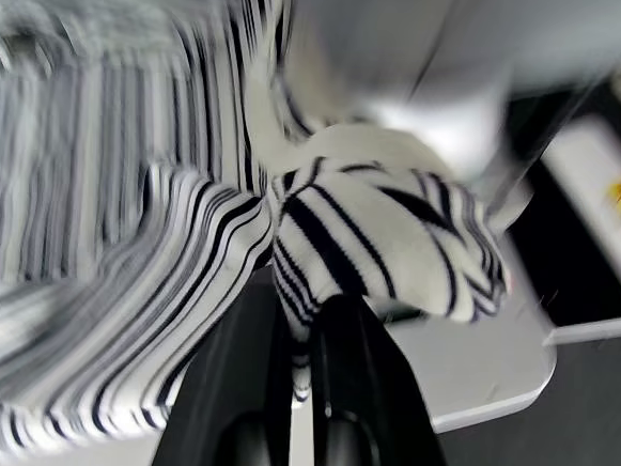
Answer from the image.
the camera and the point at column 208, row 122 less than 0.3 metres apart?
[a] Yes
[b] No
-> a
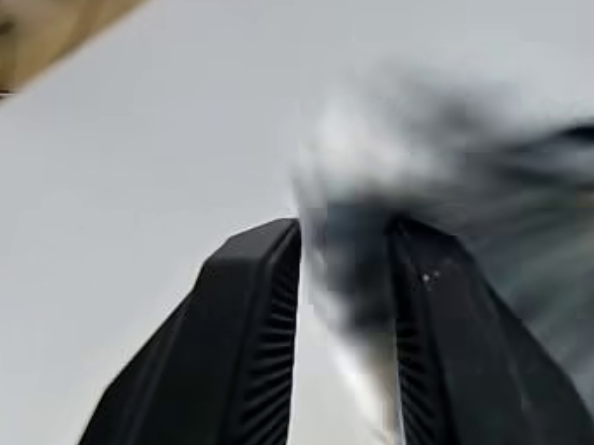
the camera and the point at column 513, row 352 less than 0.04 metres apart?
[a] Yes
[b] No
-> b
